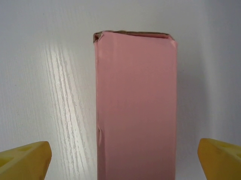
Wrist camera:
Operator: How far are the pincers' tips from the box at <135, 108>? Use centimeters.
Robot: The fingertips are 3.2 centimeters from the box at <135, 108>.
